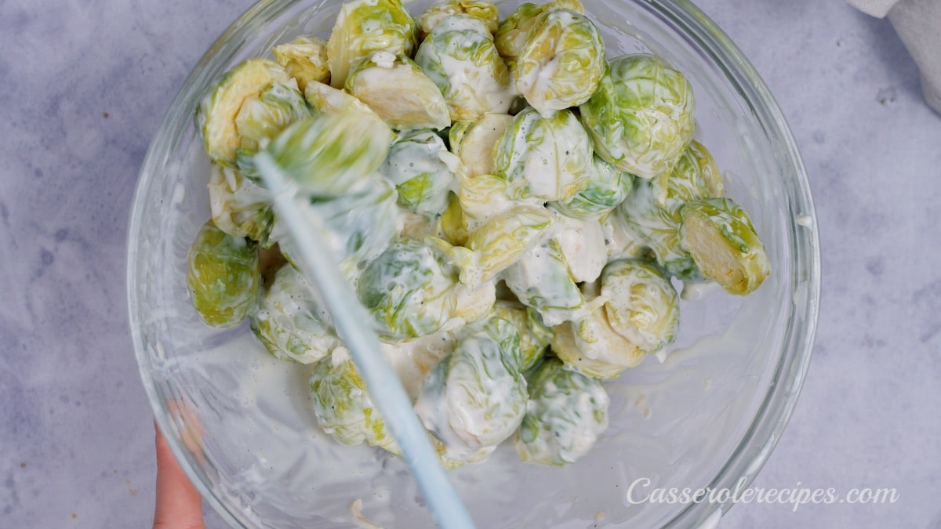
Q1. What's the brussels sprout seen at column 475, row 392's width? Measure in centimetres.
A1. The span of the brussels sprout seen at column 475, row 392 from edge to edge is 3.1 centimetres.

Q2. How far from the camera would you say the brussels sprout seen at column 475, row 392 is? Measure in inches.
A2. The camera is separated from the brussels sprout seen at column 475, row 392 by 14.5 inches.

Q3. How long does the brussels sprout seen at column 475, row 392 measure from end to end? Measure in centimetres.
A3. The real-world length of the brussels sprout seen at column 475, row 392 comes to approximately 4.6 centimetres.

